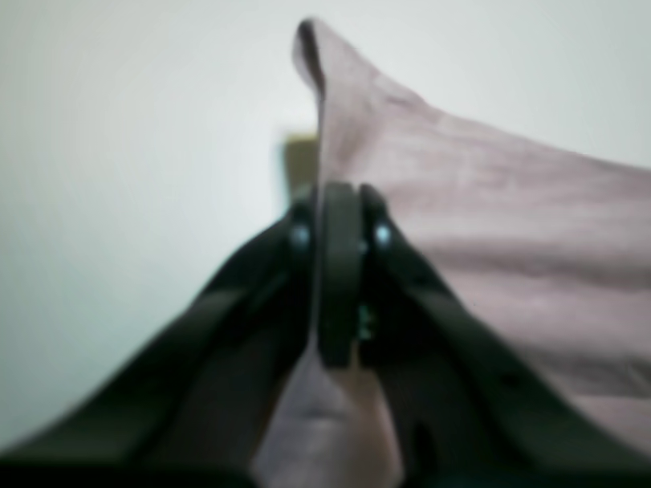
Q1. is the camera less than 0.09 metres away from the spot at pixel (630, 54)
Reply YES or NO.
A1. NO.

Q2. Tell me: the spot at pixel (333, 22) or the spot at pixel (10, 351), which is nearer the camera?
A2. spot at pixel (10, 351)

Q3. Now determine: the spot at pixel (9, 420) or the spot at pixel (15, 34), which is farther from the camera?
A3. spot at pixel (15, 34)

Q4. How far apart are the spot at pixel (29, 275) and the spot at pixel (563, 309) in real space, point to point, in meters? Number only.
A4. 0.200

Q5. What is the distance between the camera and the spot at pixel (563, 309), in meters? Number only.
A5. 0.166

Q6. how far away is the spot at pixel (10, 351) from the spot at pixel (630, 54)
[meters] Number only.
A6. 0.291

